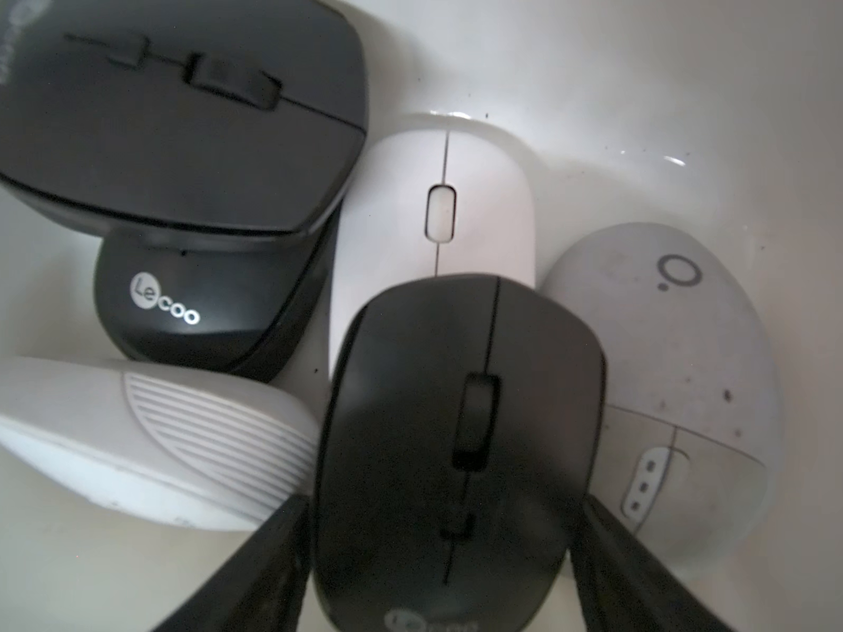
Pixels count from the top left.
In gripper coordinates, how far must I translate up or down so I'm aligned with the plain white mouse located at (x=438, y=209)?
6.7 centimeters up

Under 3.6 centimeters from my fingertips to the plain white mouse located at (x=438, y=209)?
No

